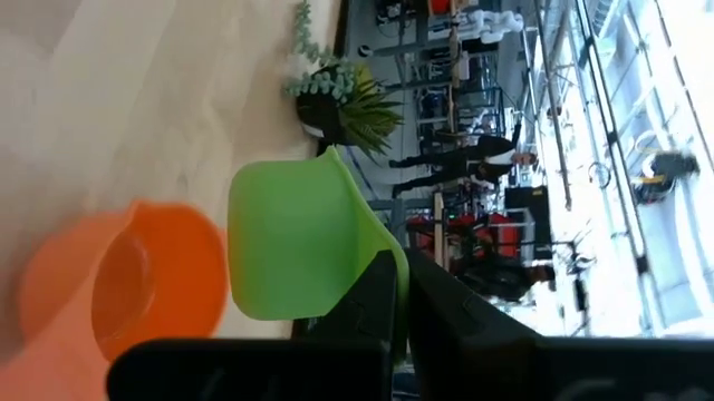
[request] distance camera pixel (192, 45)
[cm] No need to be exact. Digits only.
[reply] 26
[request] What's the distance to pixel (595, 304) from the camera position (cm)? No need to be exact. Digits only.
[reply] 310
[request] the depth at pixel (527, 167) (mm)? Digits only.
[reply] 3887
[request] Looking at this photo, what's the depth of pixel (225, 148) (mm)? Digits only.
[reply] 289
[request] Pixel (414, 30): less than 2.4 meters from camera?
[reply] No.
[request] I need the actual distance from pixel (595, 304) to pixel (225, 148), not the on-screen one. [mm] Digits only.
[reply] 3663
